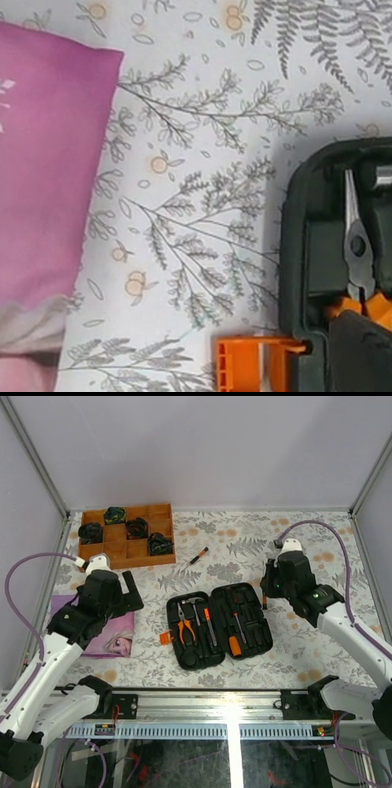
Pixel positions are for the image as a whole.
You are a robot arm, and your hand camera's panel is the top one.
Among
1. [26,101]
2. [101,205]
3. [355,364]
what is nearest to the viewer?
[355,364]

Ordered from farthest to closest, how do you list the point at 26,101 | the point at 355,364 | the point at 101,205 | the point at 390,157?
the point at 390,157
the point at 101,205
the point at 26,101
the point at 355,364

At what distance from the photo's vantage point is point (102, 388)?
0.314m

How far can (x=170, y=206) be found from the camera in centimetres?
33.0

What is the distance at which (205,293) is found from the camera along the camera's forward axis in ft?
1.092

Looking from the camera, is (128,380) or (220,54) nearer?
(128,380)

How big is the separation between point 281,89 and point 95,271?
0.152 metres

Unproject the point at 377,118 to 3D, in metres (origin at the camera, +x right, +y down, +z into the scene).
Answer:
(0.111, -0.047, 0.368)

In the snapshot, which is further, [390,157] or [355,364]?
[390,157]

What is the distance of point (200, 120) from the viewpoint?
1.109 feet

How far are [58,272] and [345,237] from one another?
158 mm

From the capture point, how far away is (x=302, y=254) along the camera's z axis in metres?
0.315

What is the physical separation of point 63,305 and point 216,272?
9.0 centimetres

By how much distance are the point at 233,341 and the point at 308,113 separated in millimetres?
142

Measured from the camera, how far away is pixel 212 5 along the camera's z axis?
34.4cm

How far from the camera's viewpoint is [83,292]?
0.314 meters

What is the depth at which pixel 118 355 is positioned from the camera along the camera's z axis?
317 mm

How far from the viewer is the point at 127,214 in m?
0.324

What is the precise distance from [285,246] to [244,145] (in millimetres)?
65

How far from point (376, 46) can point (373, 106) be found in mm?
36

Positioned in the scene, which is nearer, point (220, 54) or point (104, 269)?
point (104, 269)

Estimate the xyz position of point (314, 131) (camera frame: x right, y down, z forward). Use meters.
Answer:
(0.070, -0.038, 0.357)

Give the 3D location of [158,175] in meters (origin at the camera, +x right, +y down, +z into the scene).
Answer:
(-0.021, -0.011, 0.330)
